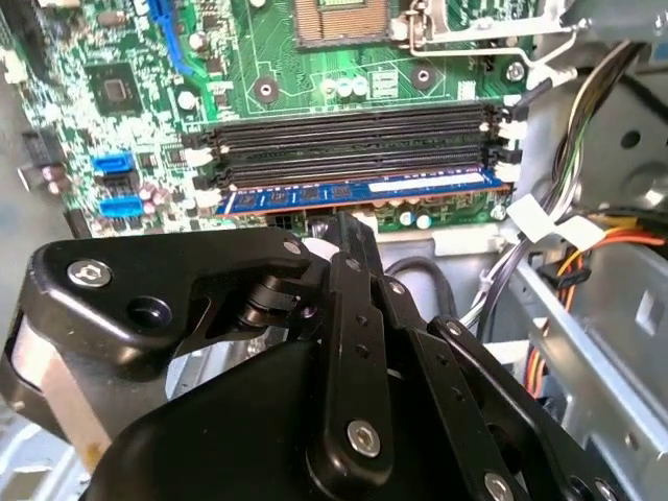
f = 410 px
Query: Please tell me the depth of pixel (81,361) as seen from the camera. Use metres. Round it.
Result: 0.06 metres
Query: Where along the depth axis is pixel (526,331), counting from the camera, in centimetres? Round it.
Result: 22 centimetres
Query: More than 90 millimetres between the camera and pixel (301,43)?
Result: Yes
